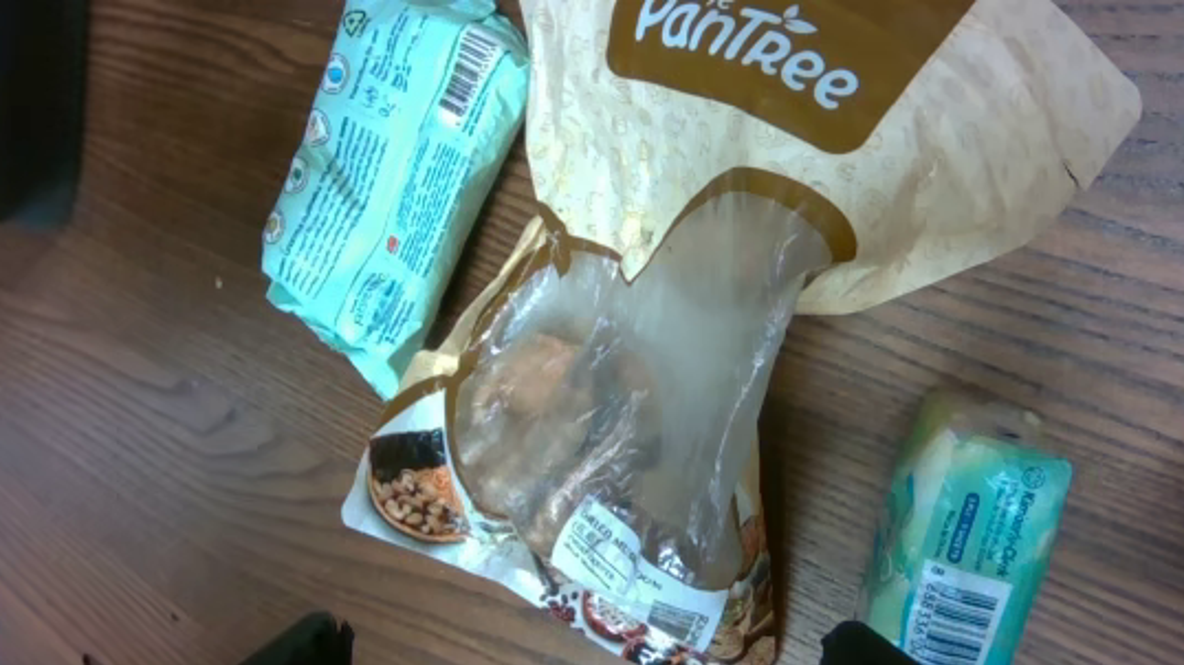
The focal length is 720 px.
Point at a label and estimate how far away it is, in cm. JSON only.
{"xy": [813, 62], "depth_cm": 13.9}
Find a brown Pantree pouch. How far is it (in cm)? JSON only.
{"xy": [802, 153], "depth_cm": 13.5}
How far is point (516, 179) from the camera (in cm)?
23.6
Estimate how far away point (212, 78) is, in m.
0.298
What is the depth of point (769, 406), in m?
0.208
